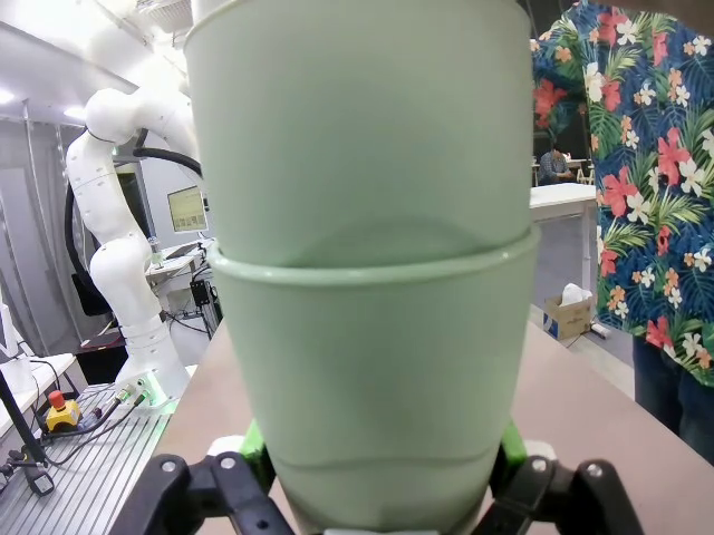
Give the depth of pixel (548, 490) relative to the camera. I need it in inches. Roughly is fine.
3 in.
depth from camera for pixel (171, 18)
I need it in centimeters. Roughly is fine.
253 cm.
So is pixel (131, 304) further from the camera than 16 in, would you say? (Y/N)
Y.
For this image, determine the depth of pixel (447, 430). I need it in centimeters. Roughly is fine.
8 cm.
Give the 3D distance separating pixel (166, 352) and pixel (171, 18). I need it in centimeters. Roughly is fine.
307 cm.
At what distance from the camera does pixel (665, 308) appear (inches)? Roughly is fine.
19 in.
